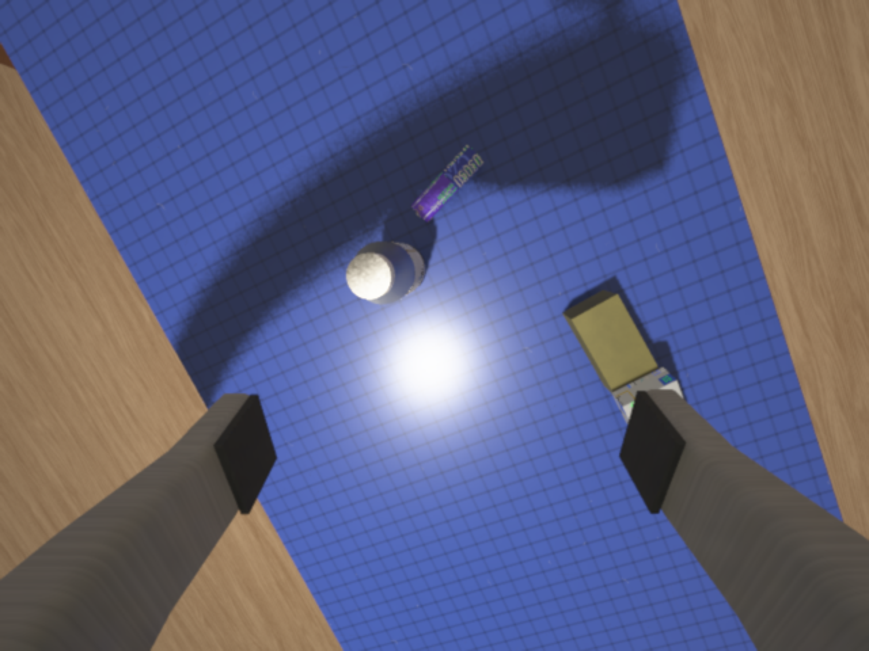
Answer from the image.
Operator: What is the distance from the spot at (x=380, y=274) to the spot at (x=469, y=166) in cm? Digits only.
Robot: 14.1
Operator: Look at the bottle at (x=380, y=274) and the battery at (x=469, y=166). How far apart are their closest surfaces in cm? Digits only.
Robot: 2.6
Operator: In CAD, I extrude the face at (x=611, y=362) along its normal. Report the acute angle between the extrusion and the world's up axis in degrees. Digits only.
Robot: 0
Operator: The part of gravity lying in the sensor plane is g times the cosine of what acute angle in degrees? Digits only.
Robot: 77
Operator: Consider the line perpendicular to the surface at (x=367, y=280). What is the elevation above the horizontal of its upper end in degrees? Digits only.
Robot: 90
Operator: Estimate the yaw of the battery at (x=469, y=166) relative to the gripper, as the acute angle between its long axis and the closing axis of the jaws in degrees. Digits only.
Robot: 44
